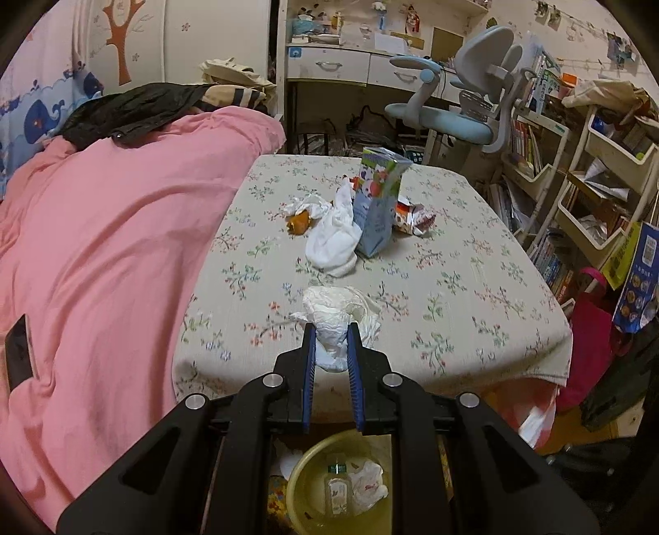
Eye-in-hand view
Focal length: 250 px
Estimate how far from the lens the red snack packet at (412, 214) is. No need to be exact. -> ~38 centimetres.
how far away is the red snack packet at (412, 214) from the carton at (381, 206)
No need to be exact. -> ~12 centimetres.
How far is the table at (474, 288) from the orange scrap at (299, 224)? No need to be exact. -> ~24 centimetres.
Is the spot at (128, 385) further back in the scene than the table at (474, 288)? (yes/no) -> No.
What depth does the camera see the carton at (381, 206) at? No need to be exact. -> ~28 centimetres.
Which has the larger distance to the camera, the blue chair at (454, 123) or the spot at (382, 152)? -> The blue chair at (454, 123).
